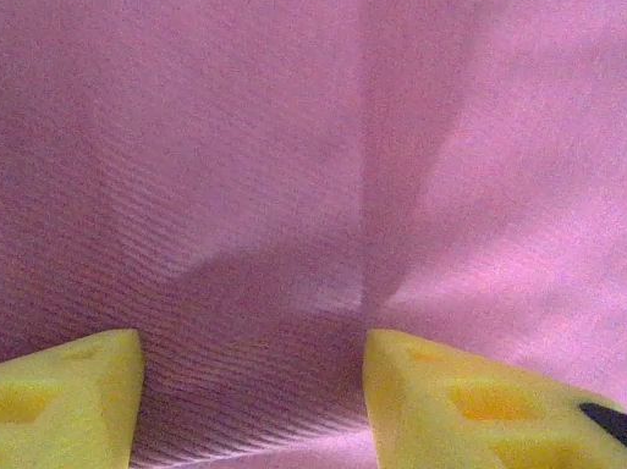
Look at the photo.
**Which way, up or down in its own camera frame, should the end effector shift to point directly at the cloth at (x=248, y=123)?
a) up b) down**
a

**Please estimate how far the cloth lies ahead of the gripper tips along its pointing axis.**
1.0 centimetres

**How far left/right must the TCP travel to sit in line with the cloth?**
left: 0.1 centimetres

